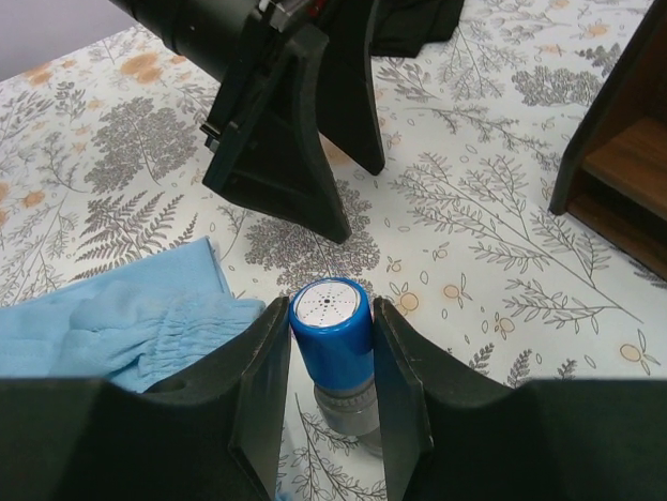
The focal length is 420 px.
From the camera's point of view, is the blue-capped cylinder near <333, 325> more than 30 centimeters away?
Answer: No
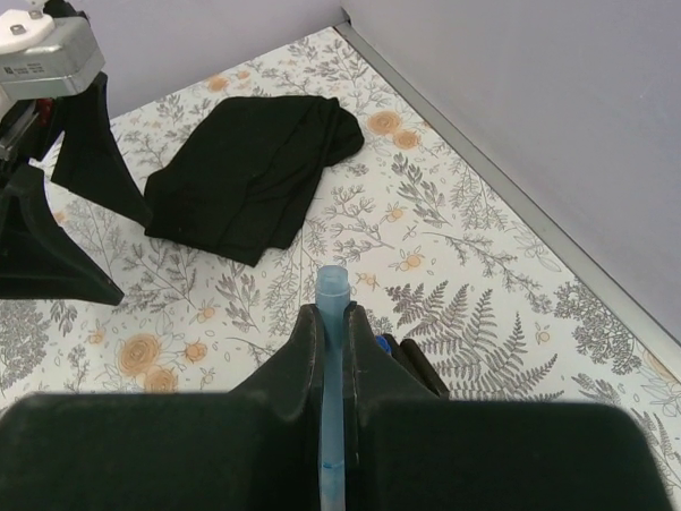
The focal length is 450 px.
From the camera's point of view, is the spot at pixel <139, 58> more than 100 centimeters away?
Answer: No
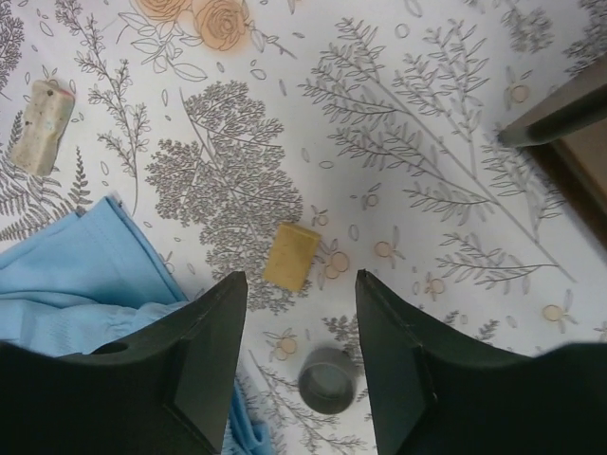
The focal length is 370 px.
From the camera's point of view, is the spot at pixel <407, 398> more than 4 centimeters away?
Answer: Yes
